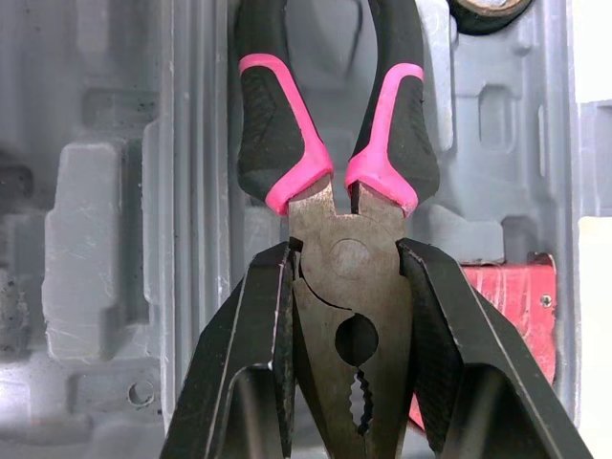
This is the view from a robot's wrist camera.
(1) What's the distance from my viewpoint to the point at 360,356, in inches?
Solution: Around 3 inches.
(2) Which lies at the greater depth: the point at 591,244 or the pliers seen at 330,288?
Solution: The point at 591,244.
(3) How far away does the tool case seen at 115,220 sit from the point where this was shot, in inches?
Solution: Around 4 inches.
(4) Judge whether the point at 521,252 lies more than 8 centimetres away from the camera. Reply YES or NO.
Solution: YES.
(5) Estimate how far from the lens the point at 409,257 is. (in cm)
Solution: Around 8 centimetres.
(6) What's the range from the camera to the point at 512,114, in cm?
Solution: Around 12 centimetres.
